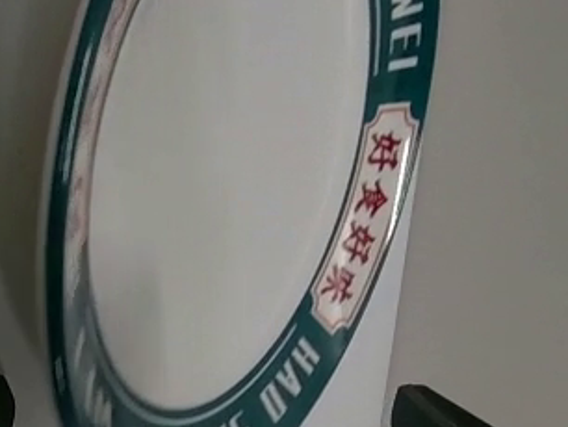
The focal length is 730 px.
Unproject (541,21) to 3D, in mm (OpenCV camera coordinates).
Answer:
(112, -83, 343)

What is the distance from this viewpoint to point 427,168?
399 mm

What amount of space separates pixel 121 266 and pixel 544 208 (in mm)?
267

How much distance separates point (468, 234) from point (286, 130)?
0.662 feet

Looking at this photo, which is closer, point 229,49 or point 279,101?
point 229,49

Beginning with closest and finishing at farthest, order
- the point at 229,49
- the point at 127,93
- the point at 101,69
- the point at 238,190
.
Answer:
the point at 101,69 → the point at 127,93 → the point at 229,49 → the point at 238,190

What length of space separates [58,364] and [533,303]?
0.33 m

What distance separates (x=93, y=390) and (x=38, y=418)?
0.02 meters

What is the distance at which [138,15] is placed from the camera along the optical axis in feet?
0.51

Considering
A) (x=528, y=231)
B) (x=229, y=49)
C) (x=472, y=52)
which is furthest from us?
(x=528, y=231)

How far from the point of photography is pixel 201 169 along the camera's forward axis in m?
0.19

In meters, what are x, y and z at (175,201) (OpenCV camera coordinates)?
(-0.027, -0.003, 0.184)

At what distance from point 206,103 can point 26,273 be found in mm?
67

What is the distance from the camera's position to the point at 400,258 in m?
0.41

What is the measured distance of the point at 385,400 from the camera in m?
0.47

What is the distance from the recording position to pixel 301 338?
0.847 feet

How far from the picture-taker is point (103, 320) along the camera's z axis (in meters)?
0.17

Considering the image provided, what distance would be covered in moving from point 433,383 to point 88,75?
0.39 m

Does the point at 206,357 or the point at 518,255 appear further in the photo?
the point at 518,255

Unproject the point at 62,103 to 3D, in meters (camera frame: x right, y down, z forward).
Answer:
(-0.035, -0.017, 0.116)

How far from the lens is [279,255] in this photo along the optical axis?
249mm

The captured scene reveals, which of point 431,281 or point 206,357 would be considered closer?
point 206,357

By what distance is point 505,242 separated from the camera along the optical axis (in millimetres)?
394
